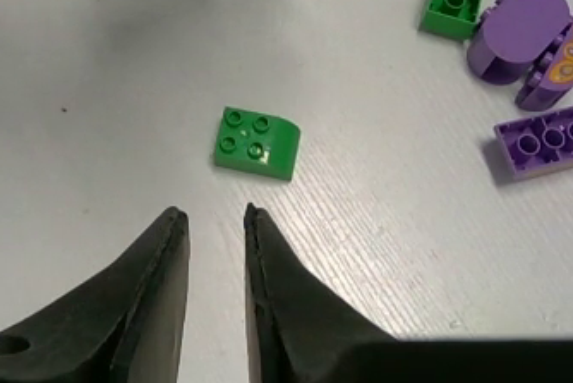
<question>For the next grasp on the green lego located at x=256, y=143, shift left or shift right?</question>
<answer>The answer is right.</answer>
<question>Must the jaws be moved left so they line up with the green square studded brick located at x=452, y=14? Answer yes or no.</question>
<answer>No.</answer>
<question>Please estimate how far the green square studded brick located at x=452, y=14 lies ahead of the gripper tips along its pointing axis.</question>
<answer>That'd be 25.8cm.</answer>
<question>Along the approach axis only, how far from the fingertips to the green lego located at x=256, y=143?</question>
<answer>Approx. 16.7cm.</answer>
